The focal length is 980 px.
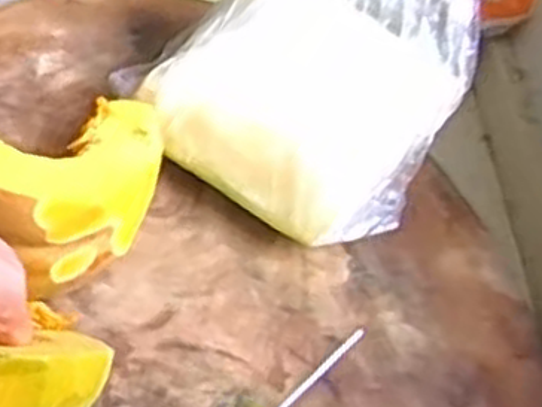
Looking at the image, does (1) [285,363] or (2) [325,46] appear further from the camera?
(2) [325,46]

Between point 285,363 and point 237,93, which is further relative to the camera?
point 237,93

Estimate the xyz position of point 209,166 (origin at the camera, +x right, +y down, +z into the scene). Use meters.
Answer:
(-0.037, -0.022, 0.594)

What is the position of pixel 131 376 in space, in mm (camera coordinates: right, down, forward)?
(-73, 91, 519)

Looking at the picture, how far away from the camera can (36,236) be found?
47.7 centimetres

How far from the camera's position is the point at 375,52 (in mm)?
638

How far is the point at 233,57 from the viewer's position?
627 millimetres

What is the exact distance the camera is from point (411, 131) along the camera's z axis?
61.3 cm

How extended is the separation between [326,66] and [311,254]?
0.392 ft

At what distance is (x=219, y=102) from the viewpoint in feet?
2.020

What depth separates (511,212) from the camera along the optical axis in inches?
31.34

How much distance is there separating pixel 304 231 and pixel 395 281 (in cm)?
6.6

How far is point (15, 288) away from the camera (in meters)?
0.400

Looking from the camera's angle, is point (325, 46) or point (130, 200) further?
point (325, 46)

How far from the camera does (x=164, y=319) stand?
1.800 ft

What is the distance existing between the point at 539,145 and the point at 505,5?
12.3 cm

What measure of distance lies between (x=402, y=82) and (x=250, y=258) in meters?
0.144

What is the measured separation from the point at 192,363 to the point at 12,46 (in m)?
0.268

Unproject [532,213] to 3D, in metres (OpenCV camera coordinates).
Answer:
(0.187, 0.006, 0.778)

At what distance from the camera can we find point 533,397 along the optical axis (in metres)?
0.581

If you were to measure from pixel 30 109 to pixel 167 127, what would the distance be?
0.097 meters
